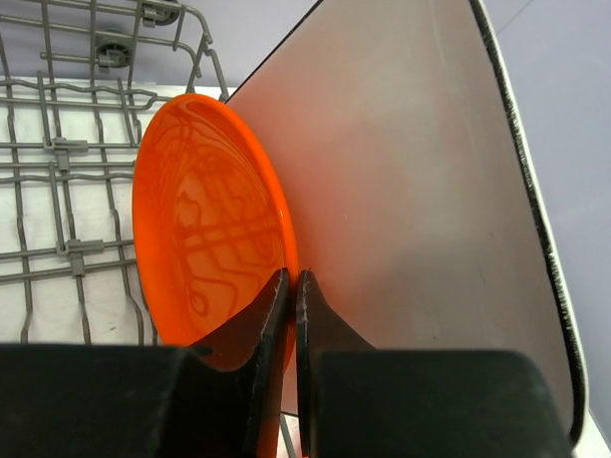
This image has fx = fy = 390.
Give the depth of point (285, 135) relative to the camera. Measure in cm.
Roughly 16.7 centimeters.

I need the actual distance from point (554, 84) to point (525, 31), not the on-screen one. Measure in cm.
About 7.7 centimeters, straight-line.

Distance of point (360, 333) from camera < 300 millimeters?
Yes.

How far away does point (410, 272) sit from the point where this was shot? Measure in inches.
It's about 4.9 inches away.

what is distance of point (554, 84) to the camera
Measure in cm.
Maybe 46.0 centimeters.

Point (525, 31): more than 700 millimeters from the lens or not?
No.

